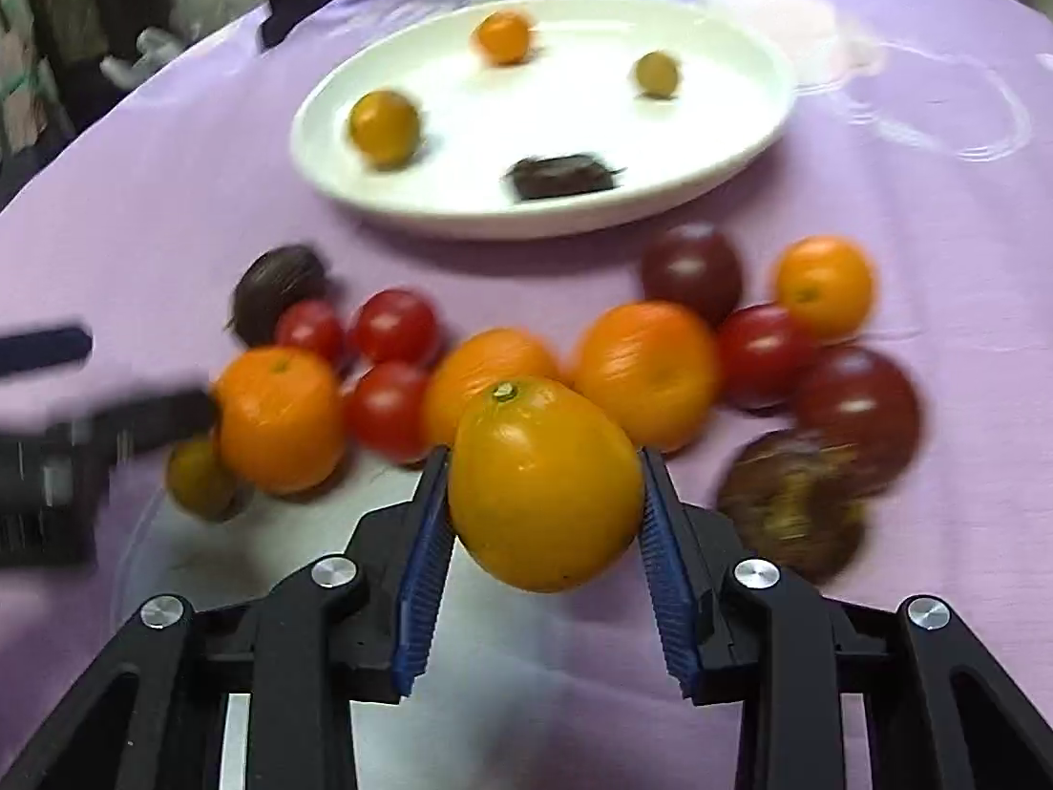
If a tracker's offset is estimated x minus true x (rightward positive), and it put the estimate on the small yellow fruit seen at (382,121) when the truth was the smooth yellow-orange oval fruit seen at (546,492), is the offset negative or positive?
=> negative
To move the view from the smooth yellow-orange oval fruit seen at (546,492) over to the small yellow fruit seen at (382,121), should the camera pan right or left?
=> left
